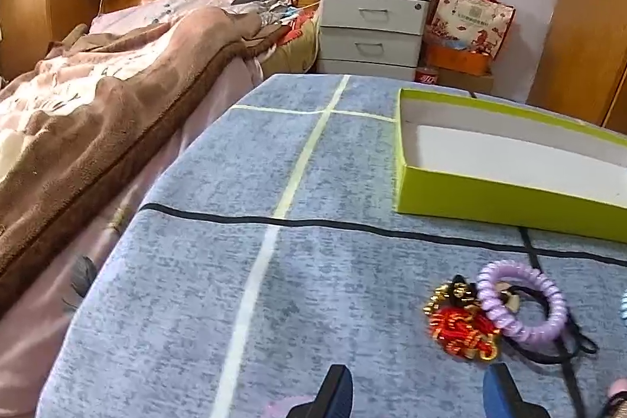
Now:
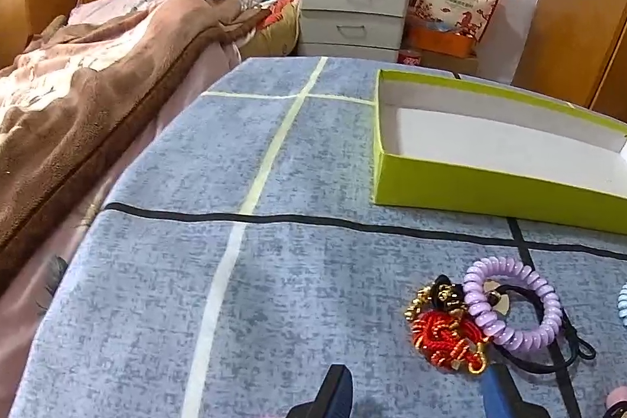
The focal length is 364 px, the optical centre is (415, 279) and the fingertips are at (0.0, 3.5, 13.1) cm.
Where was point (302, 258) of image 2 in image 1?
[332, 258]
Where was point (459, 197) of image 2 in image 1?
[475, 207]
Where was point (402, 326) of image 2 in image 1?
[422, 320]
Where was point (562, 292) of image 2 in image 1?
[568, 294]
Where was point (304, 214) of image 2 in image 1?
[333, 219]
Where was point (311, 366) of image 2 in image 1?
[339, 353]
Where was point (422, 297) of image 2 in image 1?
[440, 294]
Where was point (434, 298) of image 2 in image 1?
[450, 295]
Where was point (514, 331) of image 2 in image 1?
[522, 325]
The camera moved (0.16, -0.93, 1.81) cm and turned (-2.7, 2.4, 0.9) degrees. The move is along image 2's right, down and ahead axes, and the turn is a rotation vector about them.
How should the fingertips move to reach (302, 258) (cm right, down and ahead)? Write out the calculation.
In image 1: (332, 258)
Lens distortion: small
Corrected for the turn = (332, 258) rotated by (2.7, -2.4, -0.9) degrees = (315, 242)
Disparity in y = 242 - 258 = -16 px
Pixels from centre = 242 - 279 = -37 px
Depth = (focal length × move down - pixels from centre × move ahead) / disparity = (364 × (-0.93) - (-37) × 1.81) / (-16) = (-338.52 - (-66.97)) / (-16) = -271.55 / (-16) = 17.0 cm
Right of the camera ≈ -5.5 cm
Down from the camera ≈ -1.0 cm
From the fingertips = (right, down, depth) - fingertips = (-5.5, -1.0, 17.0) - (0.0, 3.5, 13.1) = (-5.5, -4.5, 3.9) cm
Between the fingers? no
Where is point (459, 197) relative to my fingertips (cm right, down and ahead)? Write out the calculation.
In image 1: (475, 207)
Lens distortion: small
Corrected for the turn = (475, 207) rotated by (2.7, -2.4, -0.9) degrees = (459, 189)
Disparity in y = 189 - 197 = -8 px, too small to triangulate
Depth by eye ≈ 20.3 cm
Right of the camera = (x - centre x) × depth / focal length = (459 - 415) × 20.3 / 364 = 2.5 cm
Down from the camera = (y - centre y) × depth / focal length = (197 - 279) × 20.3 / 364 = -4.6 cm
From the fingertips = (right, down, depth) - fingertips = (2.5, -4.6, 20.3) - (0.0, 3.5, 13.1) = (2.5, -8.1, 7.2) cm
Between the fingers? no
